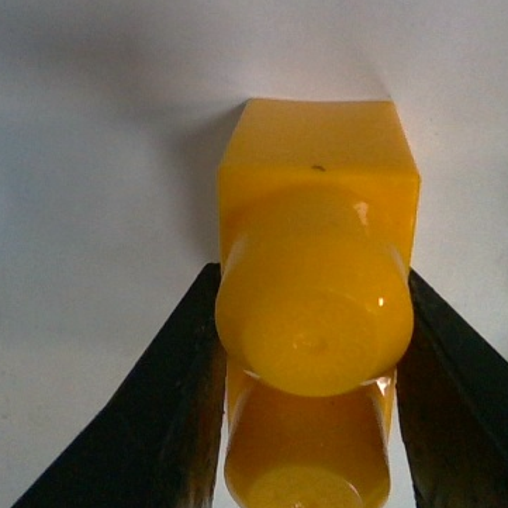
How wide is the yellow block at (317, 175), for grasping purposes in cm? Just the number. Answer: 3.0
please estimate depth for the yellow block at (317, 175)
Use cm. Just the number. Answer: 8.5
